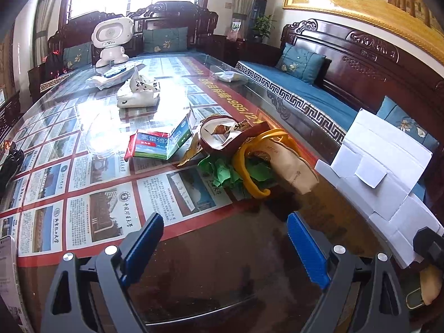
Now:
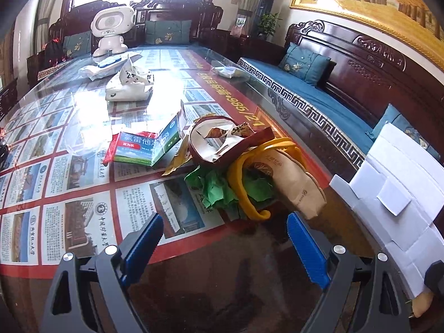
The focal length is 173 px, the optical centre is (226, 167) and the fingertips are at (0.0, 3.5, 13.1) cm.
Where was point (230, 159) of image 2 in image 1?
[234, 149]
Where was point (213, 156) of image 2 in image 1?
[220, 147]
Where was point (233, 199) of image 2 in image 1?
[238, 178]
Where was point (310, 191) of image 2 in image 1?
[303, 173]
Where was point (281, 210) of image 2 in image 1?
[280, 194]
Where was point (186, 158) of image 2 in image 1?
[197, 150]
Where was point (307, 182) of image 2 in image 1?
[300, 165]
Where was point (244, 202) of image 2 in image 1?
[248, 183]
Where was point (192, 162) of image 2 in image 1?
[202, 155]
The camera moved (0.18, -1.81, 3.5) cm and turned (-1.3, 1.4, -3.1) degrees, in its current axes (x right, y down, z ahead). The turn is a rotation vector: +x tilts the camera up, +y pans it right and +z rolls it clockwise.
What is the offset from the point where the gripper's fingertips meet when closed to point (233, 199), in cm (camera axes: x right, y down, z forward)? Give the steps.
In image 1: (238, 178)
Lens distortion: small
Corrected for the turn = (238, 178) rotated by (1.3, -1.4, 3.1) degrees = (233, 175)
Parallax in y = 175 − 199 = -24 px
Pixels from centre = 175 − 167 = 8 px
Depth = (focal length × move down − pixels from centre × move ahead) / parallax = (173 × (-1.81) − 8 × 3.5) / (-24) = (-313.13 − 28) / (-24) = -341.13 / (-24) = 14.2 cm
Right of the camera = (x − centre x) × depth / focal length = (233 − 226) × 14.2 / 173 = 0.6 cm
Down from the camera = (y − centre y) × depth / focal length = (199 − 167) × 14.2 / 173 = 2.6 cm
Offset = (right, down, depth) − fingertips = (0.6, 2.6, 14.2) − (0.0, 3.5, 13.1) = (0.6, -0.9, 1.1) cm
Would closing now pinch that exact spot? maybe
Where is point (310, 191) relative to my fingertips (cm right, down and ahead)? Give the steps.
In image 1: (303, 173)
Lens distortion: too large to triangulate
Estimated depth ≈ 16.3 cm
Right of the camera ≈ 8.7 cm
Down from the camera ≈ 2.5 cm
Offset = (right, down, depth) − fingertips = (8.7, 2.5, 16.3) − (0.0, 3.5, 13.1) = (8.7, -1.0, 3.2) cm
Would closing now pinch that exact spot? no
